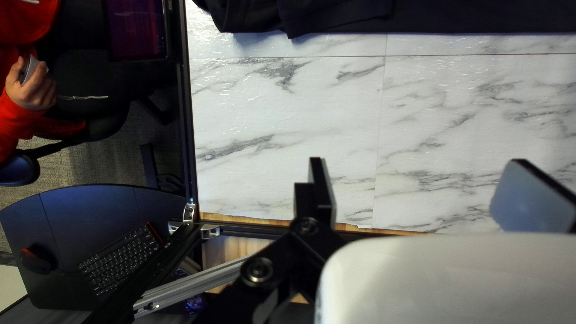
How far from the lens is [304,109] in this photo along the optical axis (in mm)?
501

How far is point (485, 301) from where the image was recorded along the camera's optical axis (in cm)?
6.4

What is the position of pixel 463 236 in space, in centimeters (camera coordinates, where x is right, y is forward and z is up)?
(4.7, 8.0, -1.9)

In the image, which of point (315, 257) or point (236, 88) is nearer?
point (315, 257)

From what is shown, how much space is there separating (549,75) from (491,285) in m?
0.513

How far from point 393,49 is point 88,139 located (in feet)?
3.260

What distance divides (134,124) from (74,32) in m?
0.655

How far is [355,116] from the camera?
0.491 meters

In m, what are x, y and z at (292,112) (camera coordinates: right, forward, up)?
(0.021, 0.506, 0.082)

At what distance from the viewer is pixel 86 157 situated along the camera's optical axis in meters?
1.590

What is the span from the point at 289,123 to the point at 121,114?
731mm

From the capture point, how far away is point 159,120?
4.703 ft

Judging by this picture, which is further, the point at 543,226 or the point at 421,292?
the point at 543,226

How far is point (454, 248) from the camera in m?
0.076

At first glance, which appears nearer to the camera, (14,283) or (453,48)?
(453,48)

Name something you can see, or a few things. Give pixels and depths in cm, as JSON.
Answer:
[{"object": "keyboard", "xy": [123, 258], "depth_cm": 86.0}, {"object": "mouse", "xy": [37, 262], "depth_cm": 92.2}, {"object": "t-shirt", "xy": [335, 15], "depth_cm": 44.7}]

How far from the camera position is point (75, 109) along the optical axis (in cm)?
93.3

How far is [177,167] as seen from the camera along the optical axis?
1532mm
